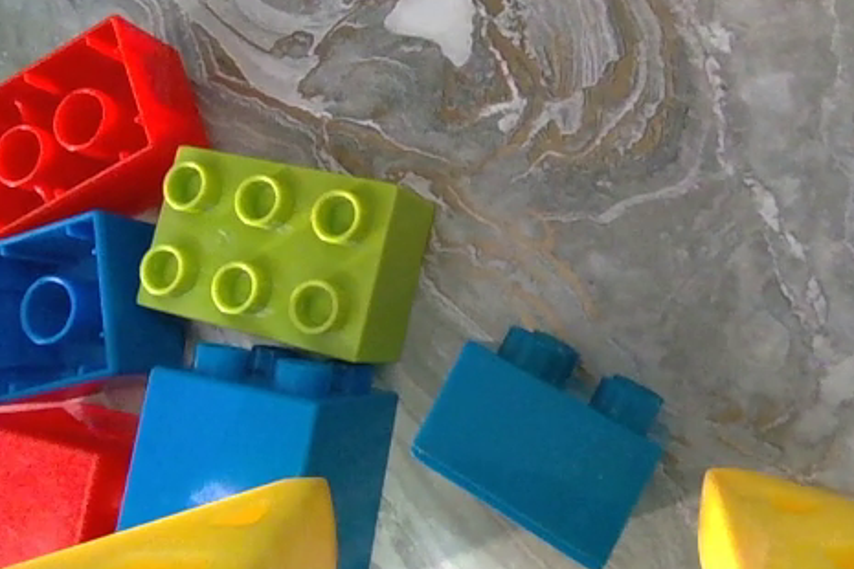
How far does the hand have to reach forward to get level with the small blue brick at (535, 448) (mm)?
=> around 8mm
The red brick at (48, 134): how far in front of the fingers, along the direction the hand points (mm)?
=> around 73mm
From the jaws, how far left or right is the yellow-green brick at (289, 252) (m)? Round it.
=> left: 0.04m
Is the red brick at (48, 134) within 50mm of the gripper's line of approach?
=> no
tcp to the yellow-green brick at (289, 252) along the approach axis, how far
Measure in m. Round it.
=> around 0.04m
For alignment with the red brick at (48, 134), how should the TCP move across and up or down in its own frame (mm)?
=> left: 96mm / up: 28mm
